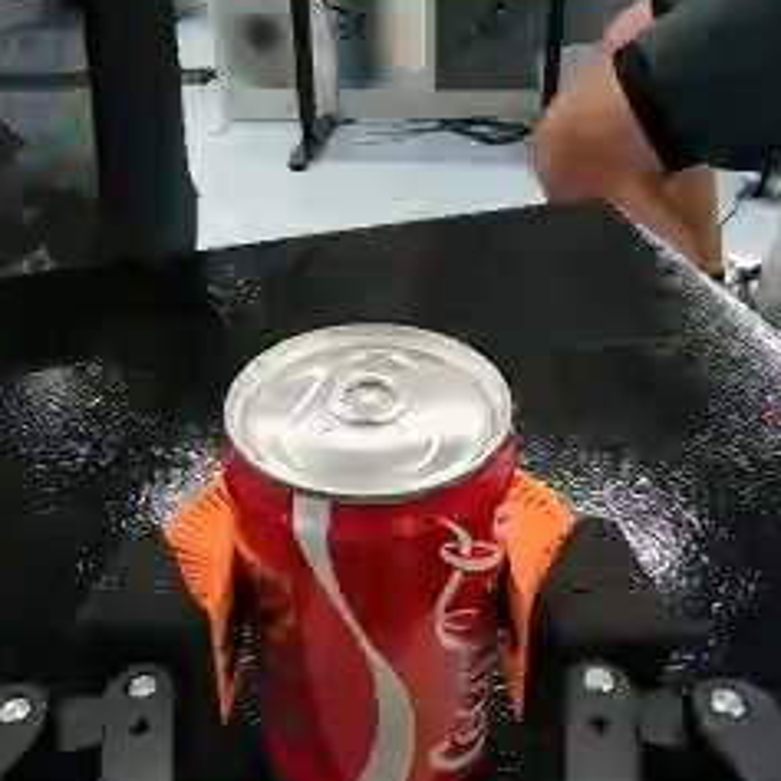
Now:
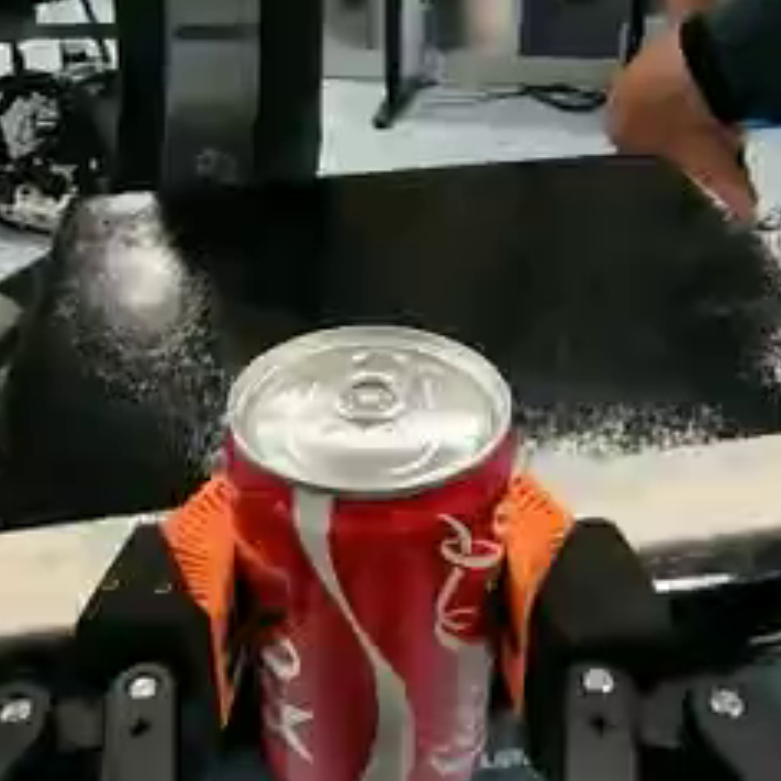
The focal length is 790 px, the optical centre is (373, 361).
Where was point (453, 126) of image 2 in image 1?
[373, 166]
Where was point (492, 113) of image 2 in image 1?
[413, 150]
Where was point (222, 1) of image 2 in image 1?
[34, 33]
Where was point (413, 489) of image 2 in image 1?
moved
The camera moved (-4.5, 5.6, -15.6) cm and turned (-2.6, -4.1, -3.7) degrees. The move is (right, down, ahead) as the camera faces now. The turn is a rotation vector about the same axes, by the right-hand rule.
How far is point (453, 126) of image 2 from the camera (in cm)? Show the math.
In image 1: (373, 166)
Lens distortion: small
Without the rotation = (373, 166) rotated by (2.6, 4.1, 3.7) degrees = (444, 129)
Disparity in x = 444 - 453 = -9 px, too small to triangulate
Depth: about 300.6 cm
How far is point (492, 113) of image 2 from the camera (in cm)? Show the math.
In image 1: (413, 150)
Lens distortion: small
Without the rotation = (413, 150) rotated by (2.6, 4.1, 3.7) degrees = (486, 114)
Disparity in x = 486 - 492 = -6 px, too small to triangulate
Depth: about 312.0 cm
